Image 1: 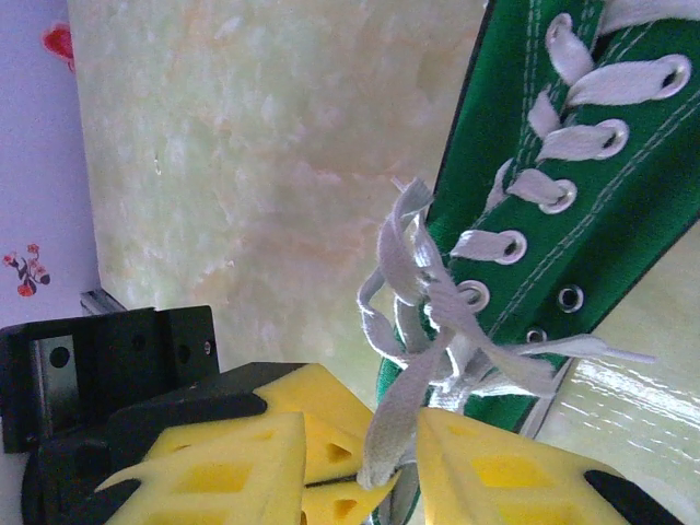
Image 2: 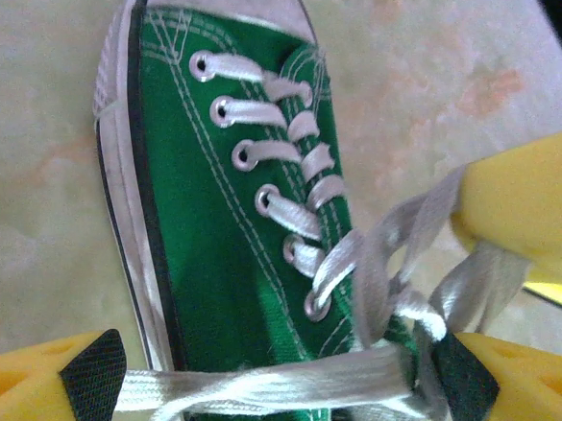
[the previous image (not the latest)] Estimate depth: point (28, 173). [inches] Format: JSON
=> {"estimate_in": 20.1}
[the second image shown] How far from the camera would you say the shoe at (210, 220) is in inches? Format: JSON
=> {"estimate_in": 4.4}
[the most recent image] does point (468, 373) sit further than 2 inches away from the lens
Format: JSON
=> {"estimate": true}
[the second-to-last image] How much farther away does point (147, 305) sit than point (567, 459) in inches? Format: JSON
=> {"estimate_in": 14.6}
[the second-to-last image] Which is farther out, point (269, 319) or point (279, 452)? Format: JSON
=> {"estimate": "point (269, 319)"}
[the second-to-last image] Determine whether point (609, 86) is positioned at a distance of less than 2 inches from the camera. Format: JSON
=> {"estimate": false}
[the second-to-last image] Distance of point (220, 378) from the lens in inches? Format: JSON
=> {"estimate_in": 5.0}
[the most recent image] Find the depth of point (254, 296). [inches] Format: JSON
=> {"estimate_in": 4.3}
